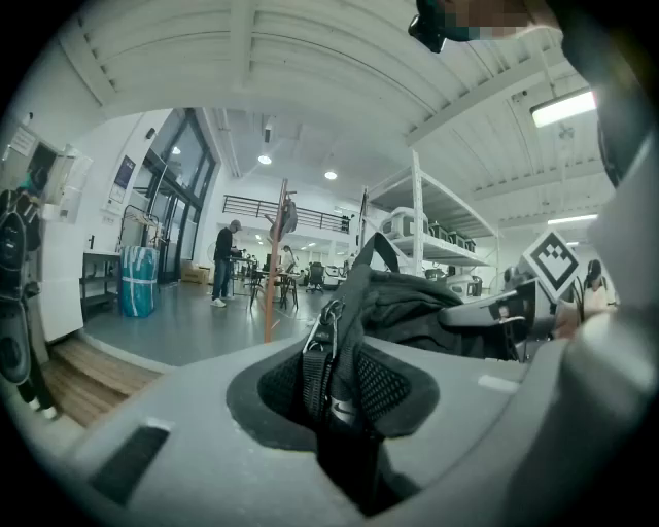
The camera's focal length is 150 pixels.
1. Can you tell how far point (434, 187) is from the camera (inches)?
36.2 inches
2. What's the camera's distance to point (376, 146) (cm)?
154.7 centimetres
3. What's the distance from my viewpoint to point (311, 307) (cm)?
349.2 centimetres
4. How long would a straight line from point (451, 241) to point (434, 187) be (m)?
0.582 metres
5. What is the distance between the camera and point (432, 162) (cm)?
178.7 centimetres
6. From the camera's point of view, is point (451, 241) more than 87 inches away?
no
